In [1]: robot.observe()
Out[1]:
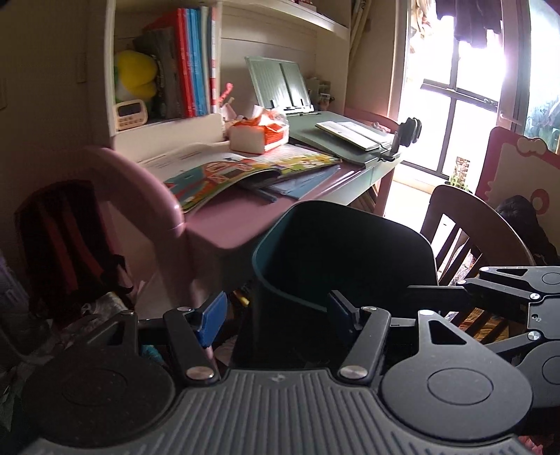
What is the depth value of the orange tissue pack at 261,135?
0.521 m
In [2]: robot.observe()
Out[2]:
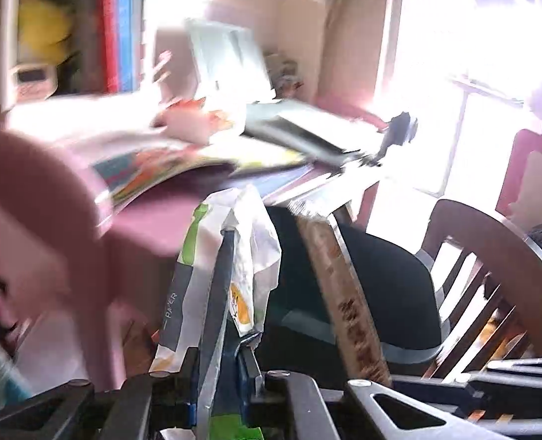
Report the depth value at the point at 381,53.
1.272 m
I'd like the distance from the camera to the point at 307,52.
1.299 m
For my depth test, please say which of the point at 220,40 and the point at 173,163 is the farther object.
The point at 220,40
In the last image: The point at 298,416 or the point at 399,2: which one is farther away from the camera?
The point at 399,2
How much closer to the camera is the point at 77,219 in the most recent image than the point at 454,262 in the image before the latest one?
0.152 m
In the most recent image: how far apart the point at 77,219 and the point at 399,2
1.423 m
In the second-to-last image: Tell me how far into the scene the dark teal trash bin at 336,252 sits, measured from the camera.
0.442 m
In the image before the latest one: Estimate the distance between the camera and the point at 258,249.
0.293 m
